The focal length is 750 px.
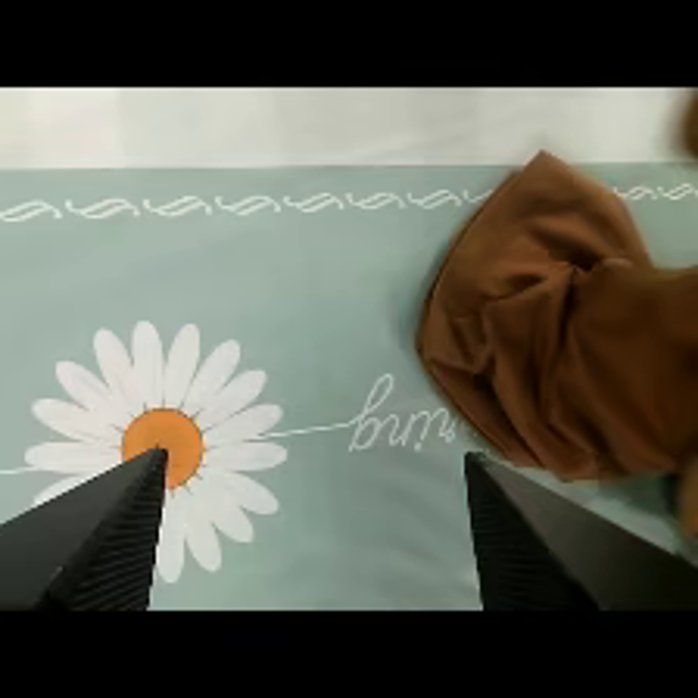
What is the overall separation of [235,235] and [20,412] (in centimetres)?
12.8

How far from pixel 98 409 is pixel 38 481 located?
0.039 m

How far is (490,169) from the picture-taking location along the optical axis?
0.422 meters

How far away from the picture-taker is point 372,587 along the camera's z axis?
38.0 cm

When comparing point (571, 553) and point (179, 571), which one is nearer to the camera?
point (571, 553)

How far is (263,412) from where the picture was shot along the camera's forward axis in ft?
1.193

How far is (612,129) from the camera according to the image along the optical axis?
17.90 inches

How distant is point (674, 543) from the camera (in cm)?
45.3

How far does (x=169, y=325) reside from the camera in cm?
35.0

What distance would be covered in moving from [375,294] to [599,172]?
170 millimetres

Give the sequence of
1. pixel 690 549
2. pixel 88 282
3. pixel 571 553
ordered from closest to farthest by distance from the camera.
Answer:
pixel 571 553 → pixel 88 282 → pixel 690 549

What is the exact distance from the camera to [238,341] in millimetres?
362

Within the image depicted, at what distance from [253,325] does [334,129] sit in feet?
0.369

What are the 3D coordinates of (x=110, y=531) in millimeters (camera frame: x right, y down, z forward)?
(-27, 21, 94)

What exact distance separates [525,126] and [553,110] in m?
0.023

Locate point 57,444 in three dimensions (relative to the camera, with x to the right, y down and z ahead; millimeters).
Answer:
(-117, 36, 328)

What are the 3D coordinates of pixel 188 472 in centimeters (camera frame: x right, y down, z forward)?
(-6.4, 5.2, 34.8)

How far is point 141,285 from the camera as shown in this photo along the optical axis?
34.6 centimetres

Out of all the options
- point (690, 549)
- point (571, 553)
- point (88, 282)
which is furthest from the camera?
point (690, 549)

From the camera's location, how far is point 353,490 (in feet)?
1.243

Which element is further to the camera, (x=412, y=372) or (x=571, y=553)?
(x=412, y=372)

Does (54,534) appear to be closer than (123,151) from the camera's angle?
Yes

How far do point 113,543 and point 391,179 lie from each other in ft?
1.085
